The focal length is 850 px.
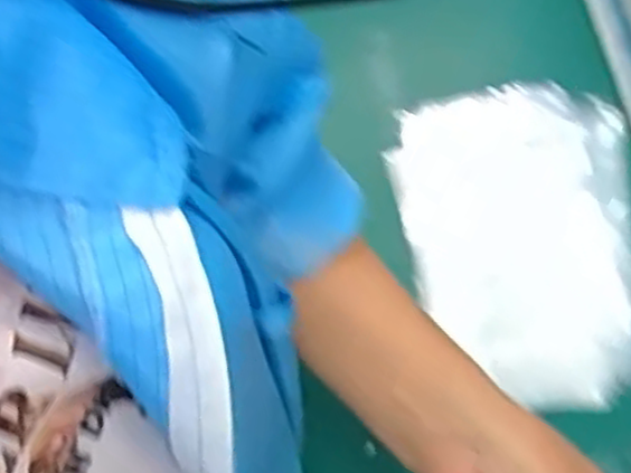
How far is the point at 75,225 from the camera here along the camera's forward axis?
8.53 inches

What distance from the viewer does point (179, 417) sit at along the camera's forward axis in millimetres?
215

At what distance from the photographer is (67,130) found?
0.724 feet

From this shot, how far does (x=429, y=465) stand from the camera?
37.2 centimetres

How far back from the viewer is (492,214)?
62.9 cm

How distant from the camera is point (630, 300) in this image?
0.574 meters

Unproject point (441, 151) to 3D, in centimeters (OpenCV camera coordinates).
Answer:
(9.6, -6.5, 66.3)

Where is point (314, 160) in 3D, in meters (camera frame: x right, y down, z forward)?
(-0.001, -0.036, 0.410)

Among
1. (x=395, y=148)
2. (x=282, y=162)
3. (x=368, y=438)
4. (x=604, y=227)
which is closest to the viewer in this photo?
(x=282, y=162)

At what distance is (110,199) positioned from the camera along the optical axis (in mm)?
223

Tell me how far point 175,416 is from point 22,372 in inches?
1.55

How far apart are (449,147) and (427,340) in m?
0.310

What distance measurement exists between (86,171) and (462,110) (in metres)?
0.497

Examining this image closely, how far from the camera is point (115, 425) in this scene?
0.225m

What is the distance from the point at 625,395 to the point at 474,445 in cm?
21.5

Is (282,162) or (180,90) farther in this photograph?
(282,162)

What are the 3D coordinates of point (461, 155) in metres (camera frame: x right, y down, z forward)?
(0.111, -0.061, 0.659)

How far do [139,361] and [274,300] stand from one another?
12.5 centimetres

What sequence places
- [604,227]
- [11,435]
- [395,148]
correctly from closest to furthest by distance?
[11,435] < [604,227] < [395,148]

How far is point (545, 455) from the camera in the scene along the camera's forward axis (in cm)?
36.3

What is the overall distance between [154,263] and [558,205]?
46.0 centimetres

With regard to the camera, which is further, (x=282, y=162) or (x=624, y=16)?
(x=624, y=16)

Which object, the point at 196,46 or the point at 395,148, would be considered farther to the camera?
the point at 395,148
